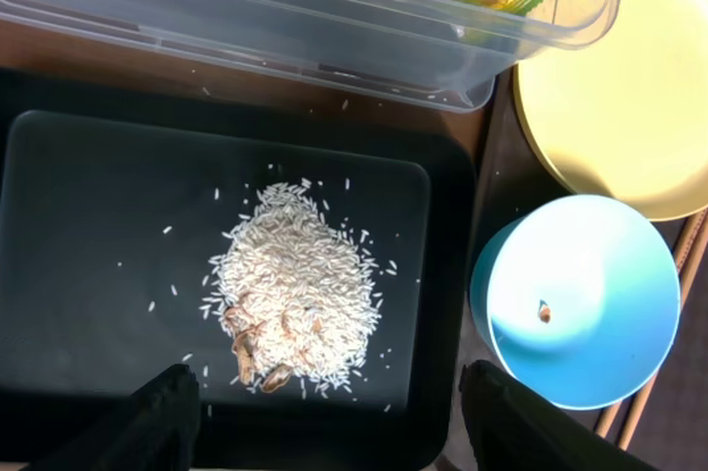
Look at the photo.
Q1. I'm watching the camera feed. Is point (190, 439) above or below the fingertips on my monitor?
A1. below

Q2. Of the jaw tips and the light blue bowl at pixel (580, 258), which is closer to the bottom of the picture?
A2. the jaw tips

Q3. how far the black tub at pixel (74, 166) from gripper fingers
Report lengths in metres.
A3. 0.216 metres

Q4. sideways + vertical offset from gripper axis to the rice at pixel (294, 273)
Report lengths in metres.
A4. left 0.018 metres, down 0.058 metres

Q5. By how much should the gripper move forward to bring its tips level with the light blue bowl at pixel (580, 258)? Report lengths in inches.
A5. 6.8 inches

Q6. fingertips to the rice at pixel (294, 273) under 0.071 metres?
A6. no

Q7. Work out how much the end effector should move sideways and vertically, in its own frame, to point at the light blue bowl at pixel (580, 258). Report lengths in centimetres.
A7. right 16.6 centimetres, down 6.5 centimetres

